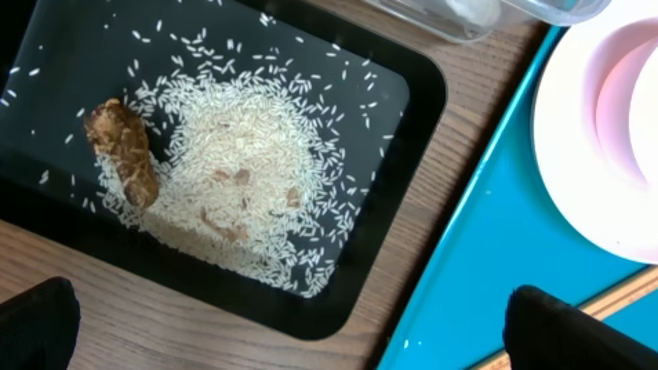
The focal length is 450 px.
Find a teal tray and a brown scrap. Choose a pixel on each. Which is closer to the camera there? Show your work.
Teal tray: at (511, 245), depth: about 30.9 cm
Brown scrap: at (113, 123), depth: about 26.9 cm
Compare the depths: 26.9 < 30.9
Closer: brown scrap
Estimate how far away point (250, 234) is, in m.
0.30
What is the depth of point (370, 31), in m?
0.27
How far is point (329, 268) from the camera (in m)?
0.31
